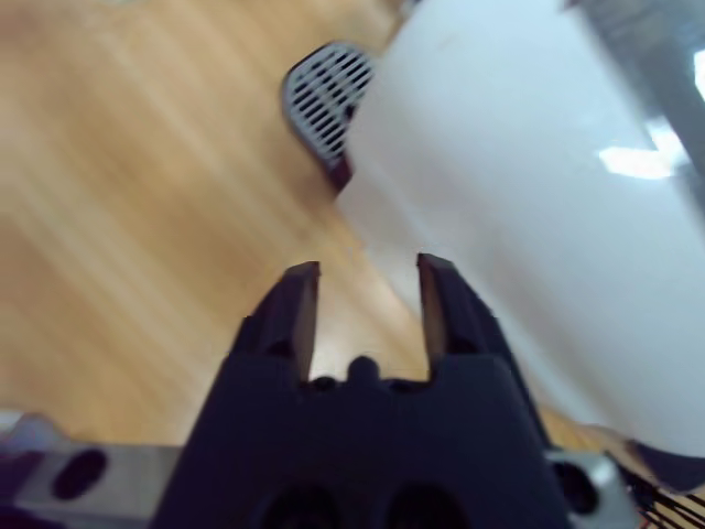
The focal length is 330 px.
- distance from camera to pixel <342, 170>?
[a] 241 mm
[b] 126 mm
[c] 462 mm
[d] 65 mm
- a
- Would you say pixel <523, 316> or pixel <629, 373> is farther from the camera?
[a] pixel <629, 373>
[b] pixel <523, 316>
- b
- What's the distance to pixel <97, 64> from the camera position?
[a] 146 mm
[b] 92 mm
[c] 363 mm
[d] 230 mm
- d
- If you stretched a string from pixel <225, 38> straight to pixel <130, 68>, how long would it be?
[a] 14 mm
[b] 43 mm
[c] 25 mm
[d] 74 mm
- d
- Is pixel <130, 68> nearer the camera than pixel <535, 105> is?
[a] No
[b] Yes
- a
